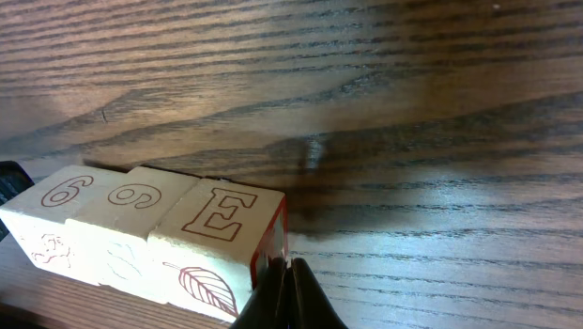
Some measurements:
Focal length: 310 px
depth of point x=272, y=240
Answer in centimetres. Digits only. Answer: 9.0
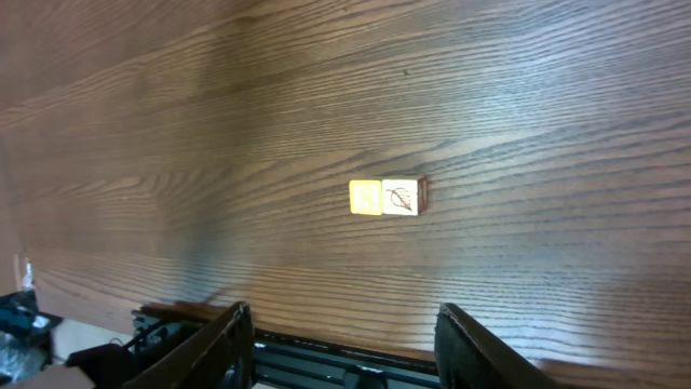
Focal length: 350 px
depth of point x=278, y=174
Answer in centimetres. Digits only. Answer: 38.7
